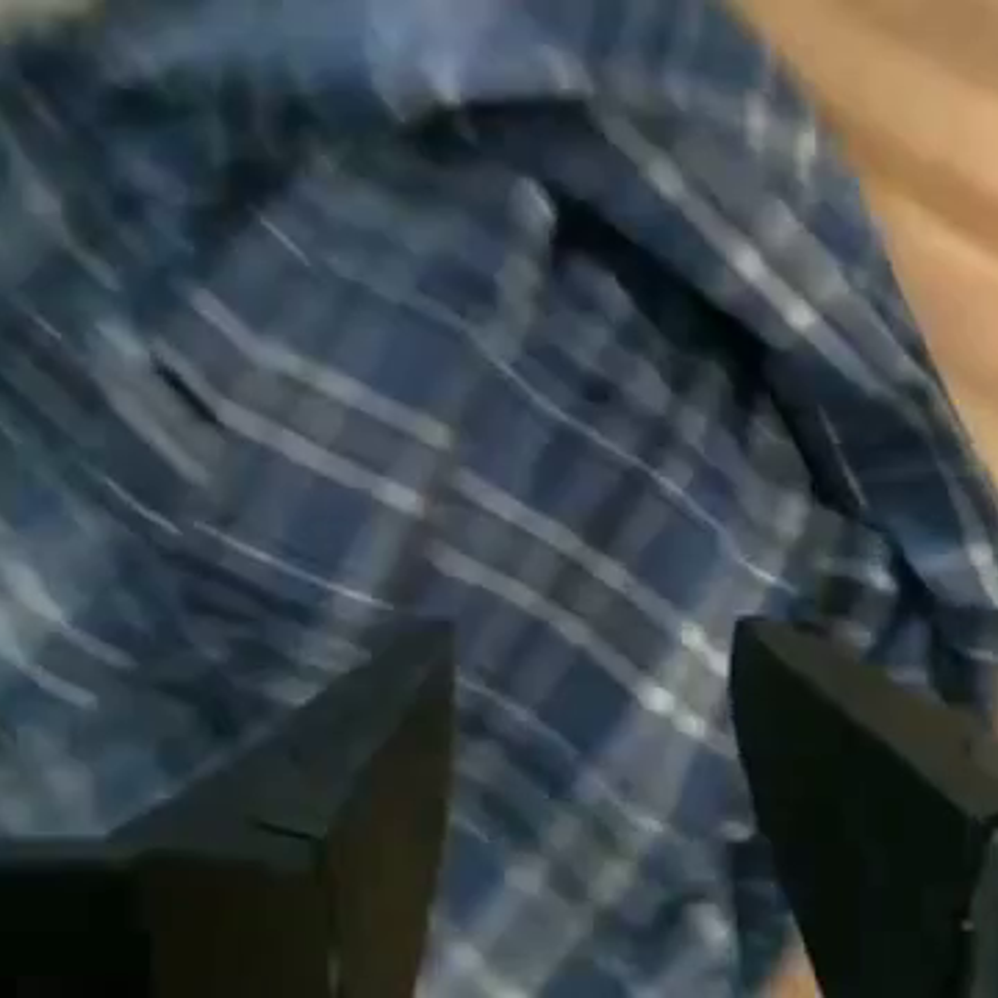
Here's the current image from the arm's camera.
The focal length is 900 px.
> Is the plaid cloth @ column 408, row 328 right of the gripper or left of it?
Left
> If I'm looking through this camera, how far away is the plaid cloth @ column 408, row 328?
~8.8 inches
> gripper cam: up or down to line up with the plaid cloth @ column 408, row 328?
Up
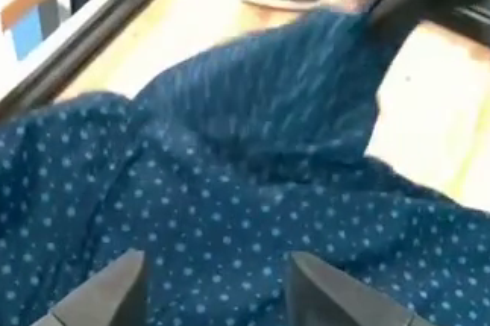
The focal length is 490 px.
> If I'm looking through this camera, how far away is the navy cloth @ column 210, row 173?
~12.3 inches
